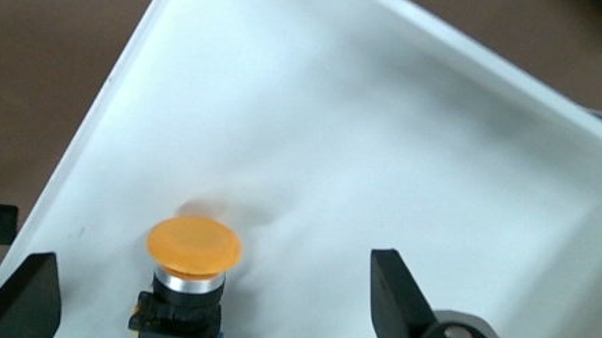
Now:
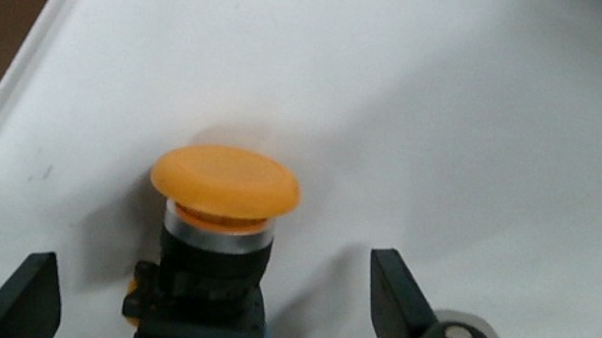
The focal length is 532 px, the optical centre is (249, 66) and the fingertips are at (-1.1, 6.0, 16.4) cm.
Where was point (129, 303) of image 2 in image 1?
[133, 320]
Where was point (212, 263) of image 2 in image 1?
[182, 298]
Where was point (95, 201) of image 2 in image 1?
[112, 251]
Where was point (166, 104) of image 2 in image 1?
[157, 188]
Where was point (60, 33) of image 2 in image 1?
[88, 142]
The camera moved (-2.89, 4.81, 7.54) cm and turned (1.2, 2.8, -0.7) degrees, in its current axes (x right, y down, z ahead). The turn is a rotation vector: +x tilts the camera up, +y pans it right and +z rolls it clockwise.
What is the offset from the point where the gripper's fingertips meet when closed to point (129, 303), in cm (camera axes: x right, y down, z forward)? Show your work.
Same point in image 1: (133, 320)
Lens distortion: small, but the parallax is too slight for a reliable depth
Depth by eye ≈ 14.4 cm
Right of the camera = (x - centre x) × depth / focal length = (129 - 249) × 14.4 / 532 = -3.2 cm
Down from the camera = (y - centre y) × depth / focal length = (303 - 66) × 14.4 / 532 = 6.4 cm
Offset = (right, down, depth) - fingertips = (-3.2, 6.4, 14.4) - (-1.1, 6.0, 16.4) = (-2.1, 0.4, -2.0) cm
Between the fingers? maybe
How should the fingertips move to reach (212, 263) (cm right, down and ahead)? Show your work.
Same point in image 1: (182, 298)
Lens distortion: small
Corrected for the turn = (182, 298) rotated by (-1.2, -2.8, 0.7) degrees = (152, 312)
Parallax in x = 152 - 212 = -60 px
Pixels from centre = 152 - 249 = -97 px
Depth = (focal length × move right - pixels from centre × move ahead) / parallax = (532 × (-2.89) - (-97) × 7.54) / (-60) = (-1537.48 - (-731.38)) / (-60) = -806.1 / (-60) = 13.4 cm
Right of the camera = (x - centre x) × depth / focal length = (212 - 249) × 13.4 / 532 = -0.9 cm
Down from the camera = (y - centre y) × depth / focal length = (263 - 66) × 13.4 / 532 = 5.0 cm
Offset = (right, down, depth) - fingertips = (-0.9, 5.0, 13.4) - (-1.1, 6.0, 16.4) = (0.2, -1.0, -3.0) cm
Between the fingers? maybe
